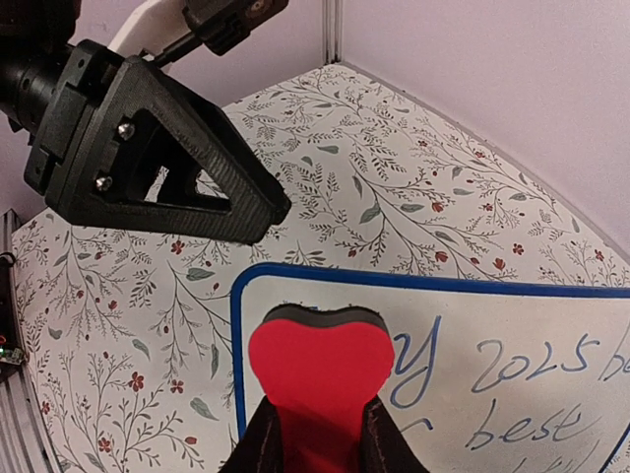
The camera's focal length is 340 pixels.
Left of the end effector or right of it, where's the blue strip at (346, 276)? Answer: right
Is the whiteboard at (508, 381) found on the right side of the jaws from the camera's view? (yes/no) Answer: yes
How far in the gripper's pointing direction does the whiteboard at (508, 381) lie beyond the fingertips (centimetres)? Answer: 4.2 centimetres
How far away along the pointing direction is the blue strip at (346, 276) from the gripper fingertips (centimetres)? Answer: 6.8 centimetres
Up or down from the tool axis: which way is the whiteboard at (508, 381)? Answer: down
